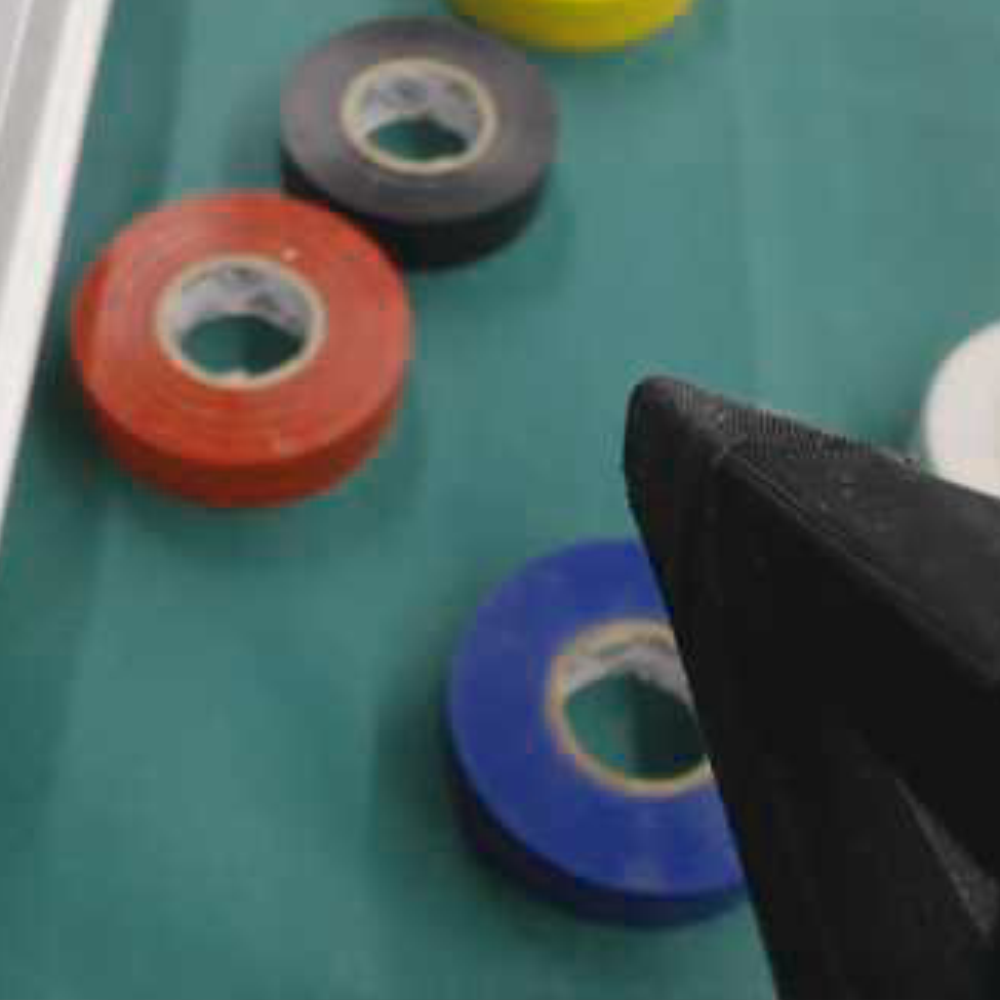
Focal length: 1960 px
Input: would the red roll at (235, 438) be more than 10 centimeters across
Output: nope
Input: Along the viewing direction, how far away is the red roll at (235, 438), in centimetres?
Output: Roughly 41.2 centimeters.
